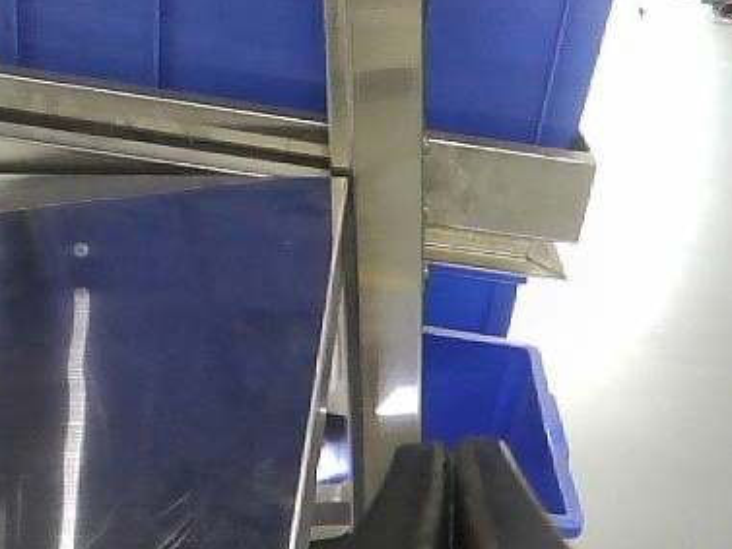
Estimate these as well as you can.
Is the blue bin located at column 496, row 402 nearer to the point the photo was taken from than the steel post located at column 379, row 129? No
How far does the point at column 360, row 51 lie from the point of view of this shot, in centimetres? 62.4 cm
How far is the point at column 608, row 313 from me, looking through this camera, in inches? 82.8 in
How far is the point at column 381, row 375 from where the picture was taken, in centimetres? 73.5 cm
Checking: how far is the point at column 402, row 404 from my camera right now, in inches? 29.2 in
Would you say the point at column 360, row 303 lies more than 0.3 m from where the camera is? Yes
